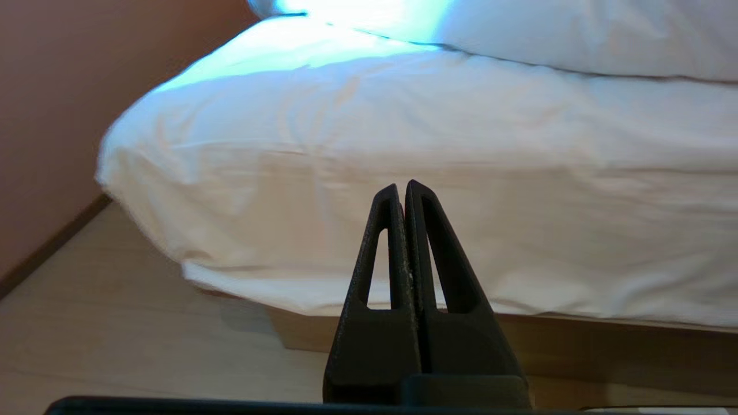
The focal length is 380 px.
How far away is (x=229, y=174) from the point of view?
51.0cm

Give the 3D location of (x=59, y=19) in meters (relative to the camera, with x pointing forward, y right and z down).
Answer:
(1.204, -0.987, -0.619)

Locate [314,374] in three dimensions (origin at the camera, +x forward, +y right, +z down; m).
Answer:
(0.808, -0.115, 0.346)

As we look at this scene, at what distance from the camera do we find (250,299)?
1.934ft

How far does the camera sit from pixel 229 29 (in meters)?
2.110

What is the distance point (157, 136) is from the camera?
535 mm

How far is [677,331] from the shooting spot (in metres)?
0.481

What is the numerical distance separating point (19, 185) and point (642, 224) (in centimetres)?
150.7

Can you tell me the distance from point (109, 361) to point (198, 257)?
0.525 metres

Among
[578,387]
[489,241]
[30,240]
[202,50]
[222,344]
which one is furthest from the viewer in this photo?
[202,50]

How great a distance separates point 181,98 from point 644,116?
609 mm

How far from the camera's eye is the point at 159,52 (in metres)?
1.625

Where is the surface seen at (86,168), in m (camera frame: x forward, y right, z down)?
(1.309, -0.982, -0.157)

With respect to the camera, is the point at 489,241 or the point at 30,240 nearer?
the point at 489,241

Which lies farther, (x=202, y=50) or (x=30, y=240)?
(x=202, y=50)

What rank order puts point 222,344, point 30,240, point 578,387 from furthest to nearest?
point 30,240 > point 222,344 > point 578,387

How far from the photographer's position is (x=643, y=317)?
18.79 inches

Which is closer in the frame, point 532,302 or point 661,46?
point 661,46

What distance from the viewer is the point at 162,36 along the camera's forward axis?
1629 mm

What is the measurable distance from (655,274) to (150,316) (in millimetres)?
1070

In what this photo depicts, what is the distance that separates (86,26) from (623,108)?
1611 mm

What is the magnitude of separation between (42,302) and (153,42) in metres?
1.105

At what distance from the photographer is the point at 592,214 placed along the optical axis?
0.427 m
